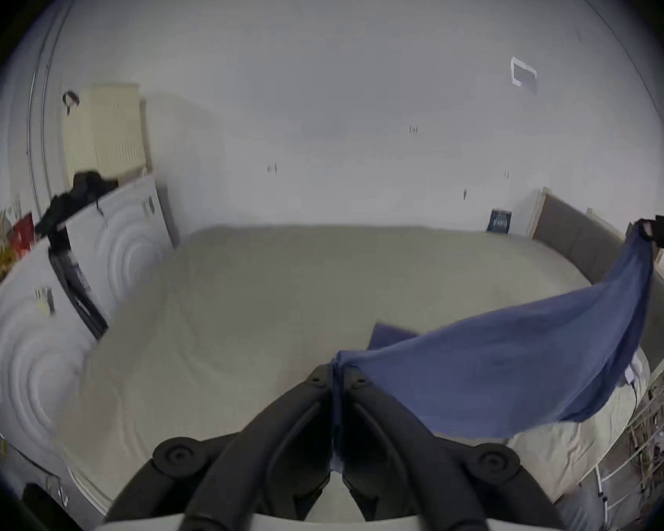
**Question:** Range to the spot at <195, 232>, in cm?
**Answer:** 110.3 centimetres.

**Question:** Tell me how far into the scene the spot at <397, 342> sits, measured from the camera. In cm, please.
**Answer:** 51.3 centimetres.

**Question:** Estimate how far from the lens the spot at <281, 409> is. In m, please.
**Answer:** 0.069 metres.

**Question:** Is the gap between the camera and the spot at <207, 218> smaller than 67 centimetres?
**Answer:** No.

